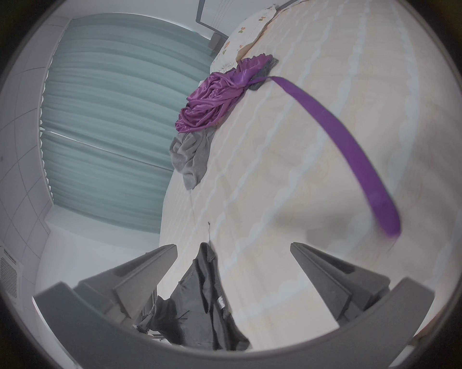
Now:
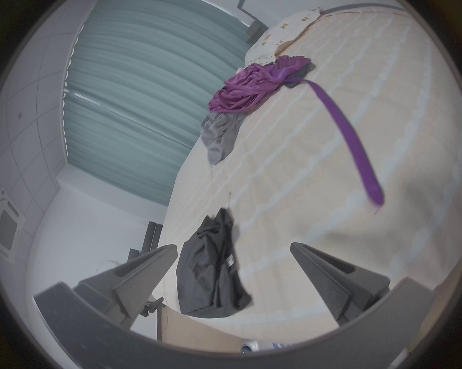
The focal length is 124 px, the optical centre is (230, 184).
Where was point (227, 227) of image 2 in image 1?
[211, 264]
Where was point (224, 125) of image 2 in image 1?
[193, 145]
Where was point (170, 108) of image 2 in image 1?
[146, 134]
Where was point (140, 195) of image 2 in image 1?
[132, 226]
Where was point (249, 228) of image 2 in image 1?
[233, 267]
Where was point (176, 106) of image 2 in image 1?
[151, 130]
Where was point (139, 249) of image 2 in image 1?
hidden
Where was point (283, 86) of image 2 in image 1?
[247, 90]
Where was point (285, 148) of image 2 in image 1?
[258, 163]
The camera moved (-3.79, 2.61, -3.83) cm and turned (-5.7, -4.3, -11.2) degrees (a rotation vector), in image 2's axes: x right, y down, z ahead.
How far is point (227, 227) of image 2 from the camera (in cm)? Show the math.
In image 1: (211, 264)
Lens distortion: too large to triangulate
Estimated depth ≈ 25.5 cm
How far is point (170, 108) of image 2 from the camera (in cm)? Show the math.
In image 1: (146, 134)
Lens distortion: too large to triangulate
Estimated depth ≈ 132.9 cm
